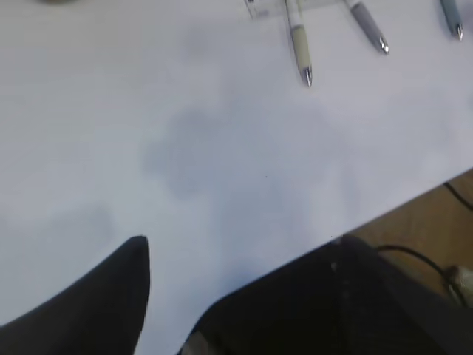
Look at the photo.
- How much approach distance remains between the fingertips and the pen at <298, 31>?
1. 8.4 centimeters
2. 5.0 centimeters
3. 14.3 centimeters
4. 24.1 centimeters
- 4. 24.1 centimeters
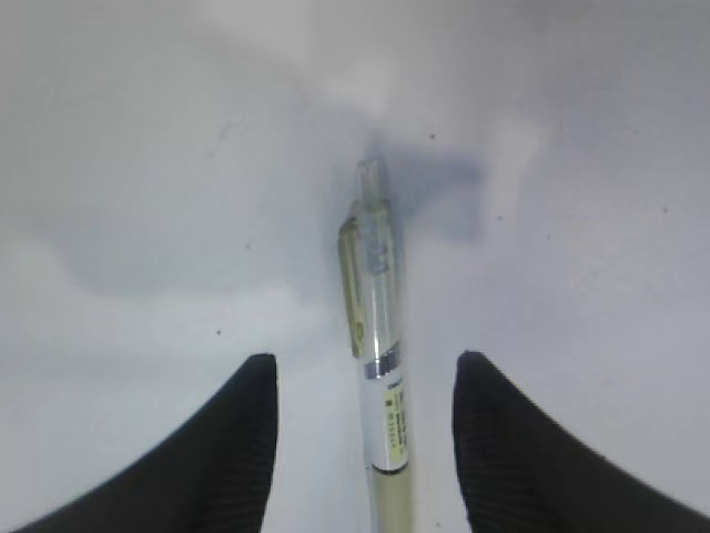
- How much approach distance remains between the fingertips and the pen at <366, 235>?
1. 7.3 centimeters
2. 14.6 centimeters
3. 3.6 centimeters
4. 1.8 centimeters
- 3. 3.6 centimeters
